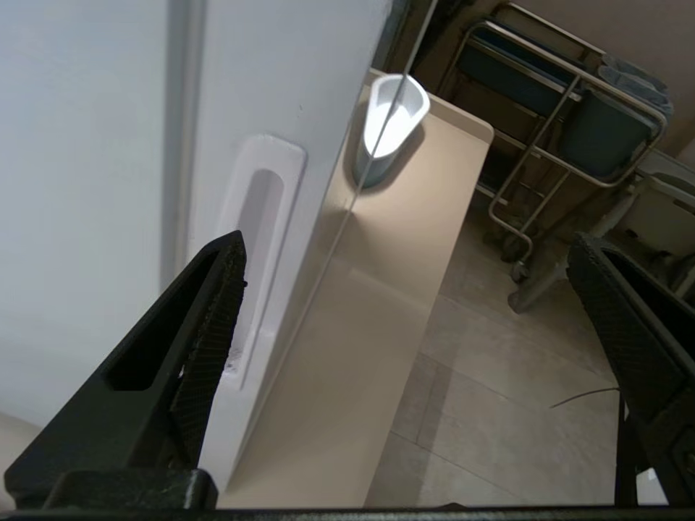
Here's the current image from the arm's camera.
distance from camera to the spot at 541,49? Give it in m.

1.61 m

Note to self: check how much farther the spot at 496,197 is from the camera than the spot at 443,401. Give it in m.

0.50 m

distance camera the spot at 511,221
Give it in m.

2.15 m

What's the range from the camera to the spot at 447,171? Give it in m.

0.78 m

